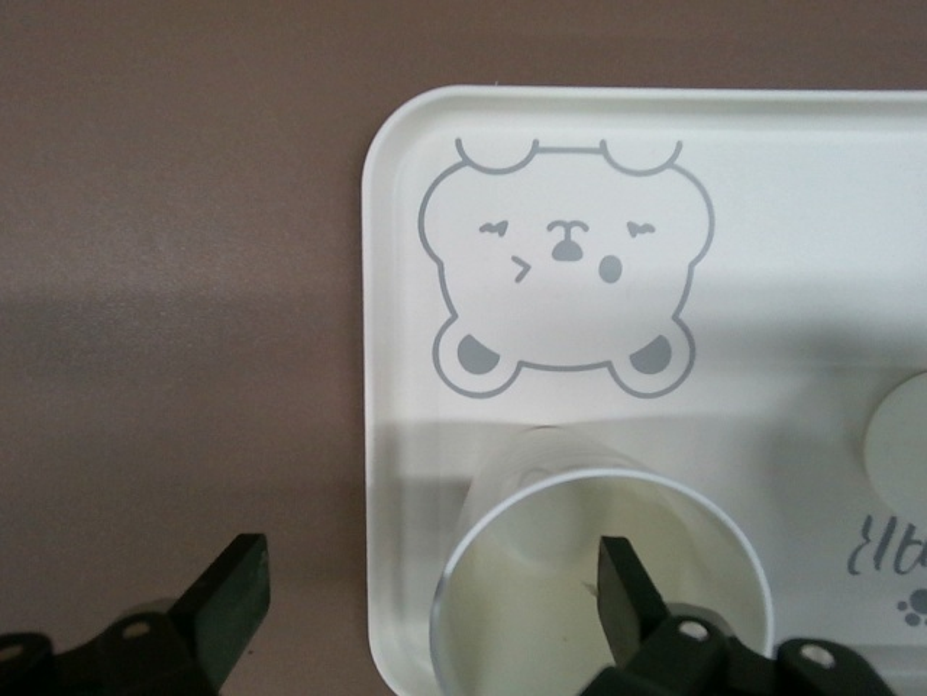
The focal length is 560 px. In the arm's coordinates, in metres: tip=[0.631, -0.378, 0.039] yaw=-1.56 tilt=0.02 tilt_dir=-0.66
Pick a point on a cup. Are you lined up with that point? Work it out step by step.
Cup: pixel (516, 630)
Where the gripper would land: (432, 566)
Error right in the picture ≈ 0.026 m
Error up in the picture ≈ -0.028 m
Picture right, in the arm's axes = (cos(yaw), sin(yaw)) = (cos(-1.56), sin(-1.56)) = (0.011, -1.000)
Picture up, in the arm's axes = (-sin(yaw), cos(yaw)) = (1.000, 0.011)
Move = error right * picture right + error up * picture up = 0.026 * (0.011, -1.000) + (-0.028) * (1.000, 0.011) = (-0.028, -0.026) m
New position = tip + move = (0.631, -0.378) + (-0.028, -0.026) = (0.603, -0.404) m
Length of the move = sqrt((-0.028)^2 + (-0.026)^2) = 0.038 m
Lined up (within 0.02 m)? 0.038 >= 0.02, so no
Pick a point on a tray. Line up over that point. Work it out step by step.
Tray: pixel (681, 276)
Where the gripper would land: (432, 566)
Error right in the picture ≈ 0.089 m
Error up in the picture ≈ 0.086 m
Picture right, in the arm's axes = (cos(yaw), sin(yaw)) = (cos(-1.56), sin(-1.56)) = (0.011, -1.000)
Picture up, in the arm's axes = (-sin(yaw), cos(yaw)) = (1.000, 0.011)
Move = error right * picture right + error up * picture up = 0.089 * (0.011, -1.000) + 0.086 * (1.000, 0.011) = (0.087, -0.088) m
New position = tip + move = (0.631, -0.378) + (0.087, -0.088) = (0.718, -0.466) m
Length of the move = sqrt(0.087^2 + (-0.088)^2) = 0.124 m
Lined up before moving (within 0.02 m)? 0.124 >= 0.02, so no
